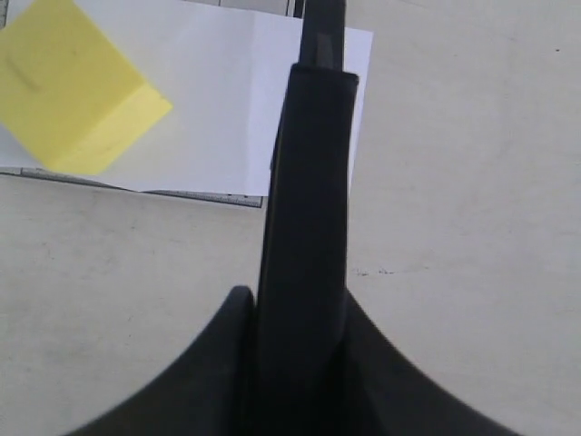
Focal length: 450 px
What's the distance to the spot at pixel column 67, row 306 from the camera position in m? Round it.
Approx. 0.30 m
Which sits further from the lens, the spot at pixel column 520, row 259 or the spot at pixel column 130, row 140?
The spot at pixel column 520, row 259
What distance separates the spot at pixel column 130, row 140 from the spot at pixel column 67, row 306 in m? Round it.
Approx. 0.13 m
